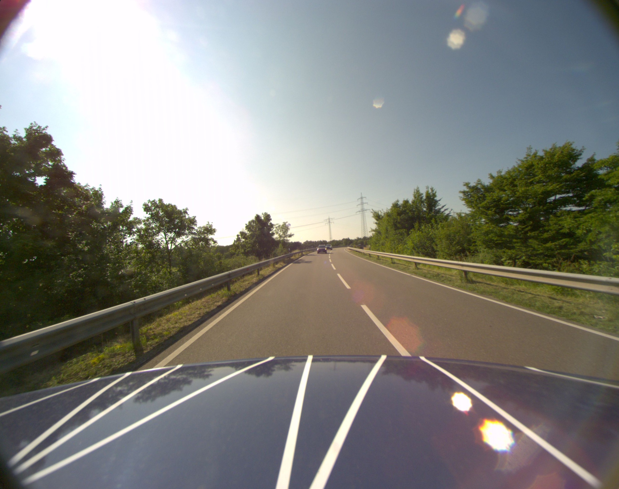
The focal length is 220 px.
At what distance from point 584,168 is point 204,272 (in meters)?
16.2

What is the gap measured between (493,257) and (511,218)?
202cm

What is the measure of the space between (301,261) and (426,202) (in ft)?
45.4

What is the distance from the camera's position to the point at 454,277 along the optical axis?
34.6ft

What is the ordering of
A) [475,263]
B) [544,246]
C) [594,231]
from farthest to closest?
[475,263] > [544,246] > [594,231]

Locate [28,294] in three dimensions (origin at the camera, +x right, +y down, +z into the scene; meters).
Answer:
(-5.41, 0.91, 4.17)

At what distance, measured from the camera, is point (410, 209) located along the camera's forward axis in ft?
70.9

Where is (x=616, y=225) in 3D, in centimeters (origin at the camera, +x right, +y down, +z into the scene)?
(842, -60, 599)

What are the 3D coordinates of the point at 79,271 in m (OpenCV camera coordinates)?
(-5.67, 0.59, 5.33)

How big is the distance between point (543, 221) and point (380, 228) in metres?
18.5

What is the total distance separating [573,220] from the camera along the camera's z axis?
7.86 m

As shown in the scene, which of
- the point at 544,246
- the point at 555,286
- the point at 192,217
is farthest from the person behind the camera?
the point at 192,217

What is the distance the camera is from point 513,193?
9605mm

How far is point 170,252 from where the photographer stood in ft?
39.2

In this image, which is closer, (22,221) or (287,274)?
(22,221)

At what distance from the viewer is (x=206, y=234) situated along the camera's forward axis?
1249 centimetres

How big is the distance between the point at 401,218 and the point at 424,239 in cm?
644

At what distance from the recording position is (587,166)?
7.96 meters

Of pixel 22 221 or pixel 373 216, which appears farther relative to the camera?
pixel 373 216

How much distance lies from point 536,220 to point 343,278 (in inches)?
331

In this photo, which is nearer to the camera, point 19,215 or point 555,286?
point 555,286

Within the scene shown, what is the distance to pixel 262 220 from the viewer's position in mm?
23209

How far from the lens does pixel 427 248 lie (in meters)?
15.0
